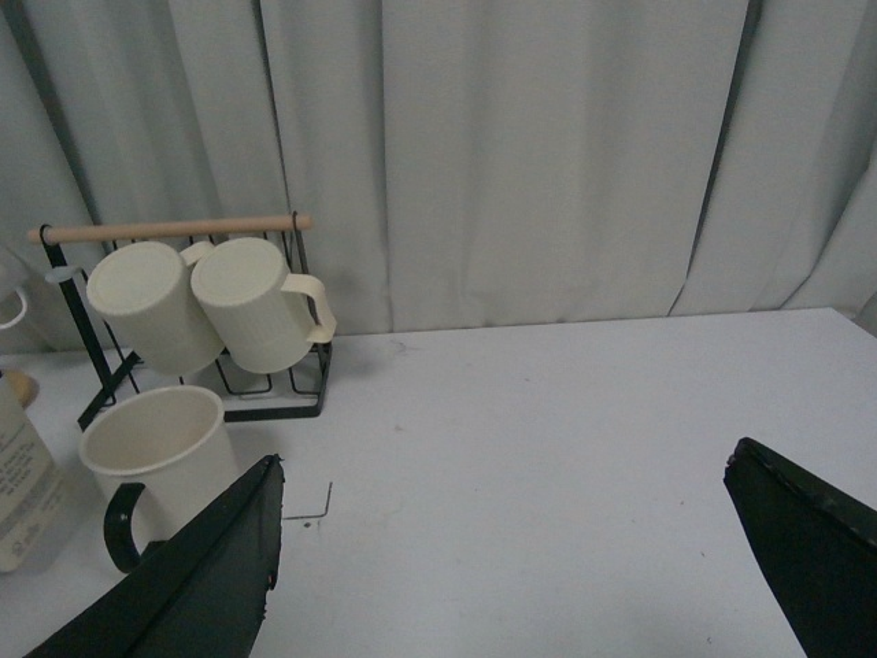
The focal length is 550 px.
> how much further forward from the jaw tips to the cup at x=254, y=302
296 mm
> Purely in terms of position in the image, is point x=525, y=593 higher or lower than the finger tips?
Lower
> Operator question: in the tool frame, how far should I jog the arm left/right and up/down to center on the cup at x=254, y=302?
Left: 150 mm, down: 116 mm
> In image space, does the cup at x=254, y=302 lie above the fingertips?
Yes
